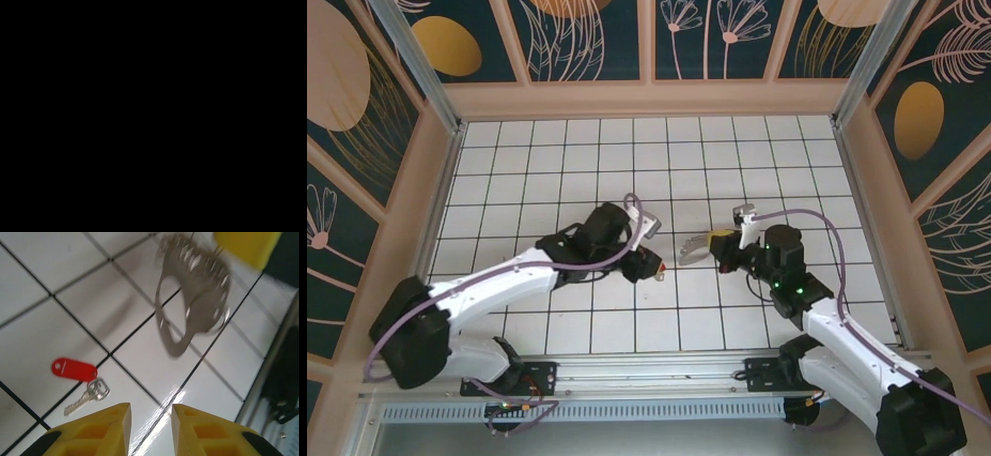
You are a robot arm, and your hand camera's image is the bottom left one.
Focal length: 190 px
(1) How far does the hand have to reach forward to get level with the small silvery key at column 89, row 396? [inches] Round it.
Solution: Roughly 4 in ahead of the tips.
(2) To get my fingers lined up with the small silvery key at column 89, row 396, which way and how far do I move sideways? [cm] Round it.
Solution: My estimate is 7 cm left.
